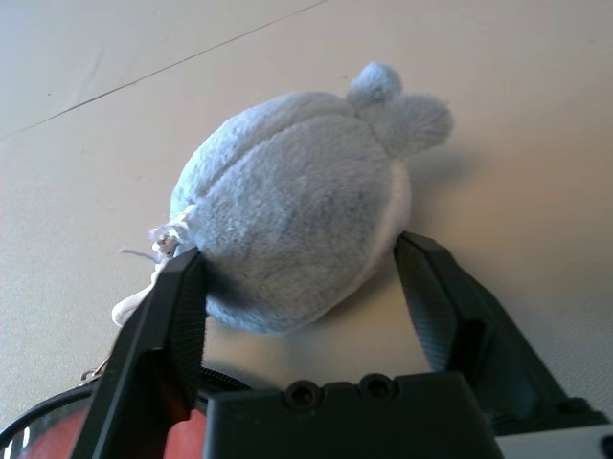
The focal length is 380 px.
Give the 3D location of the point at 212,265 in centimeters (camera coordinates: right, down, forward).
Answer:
(-2.9, 1.2, 12.5)

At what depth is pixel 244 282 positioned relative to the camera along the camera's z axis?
0.125 meters

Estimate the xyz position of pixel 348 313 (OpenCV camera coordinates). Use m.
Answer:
(0.020, 0.035, 0.157)

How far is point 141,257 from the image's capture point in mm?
196

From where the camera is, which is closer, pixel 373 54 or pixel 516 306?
pixel 516 306

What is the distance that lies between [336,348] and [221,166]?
0.084 meters

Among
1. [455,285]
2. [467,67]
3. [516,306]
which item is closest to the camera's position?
[455,285]

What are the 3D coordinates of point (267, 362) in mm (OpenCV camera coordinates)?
(-14, 55, 156)

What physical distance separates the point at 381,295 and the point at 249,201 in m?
0.071

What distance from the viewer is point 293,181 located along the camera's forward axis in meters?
0.122

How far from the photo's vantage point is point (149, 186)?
0.701ft

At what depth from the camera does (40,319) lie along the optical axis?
197 millimetres

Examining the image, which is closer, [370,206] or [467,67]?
[370,206]

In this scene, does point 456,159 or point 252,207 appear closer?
point 252,207

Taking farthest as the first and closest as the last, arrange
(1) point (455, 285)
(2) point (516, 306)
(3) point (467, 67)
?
(3) point (467, 67)
(2) point (516, 306)
(1) point (455, 285)

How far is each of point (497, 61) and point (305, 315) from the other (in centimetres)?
16.5

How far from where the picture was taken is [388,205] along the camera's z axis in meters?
0.127

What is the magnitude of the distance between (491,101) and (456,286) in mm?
128

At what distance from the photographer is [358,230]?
0.126 meters

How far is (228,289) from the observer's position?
0.418 feet

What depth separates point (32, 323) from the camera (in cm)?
19.7

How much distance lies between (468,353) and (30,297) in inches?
8.66
